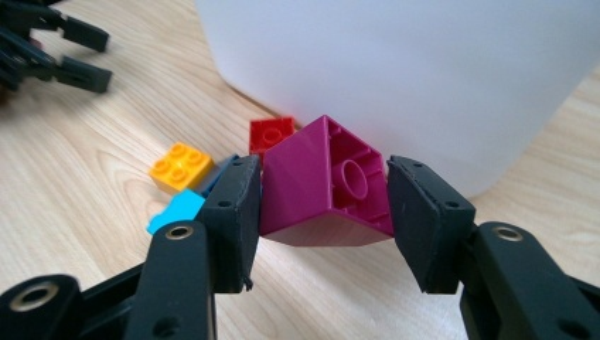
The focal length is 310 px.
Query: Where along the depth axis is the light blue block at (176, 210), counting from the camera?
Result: About 7 in.
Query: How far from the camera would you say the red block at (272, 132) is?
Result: Roughly 9 in from the viewpoint.
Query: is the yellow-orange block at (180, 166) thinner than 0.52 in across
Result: nope
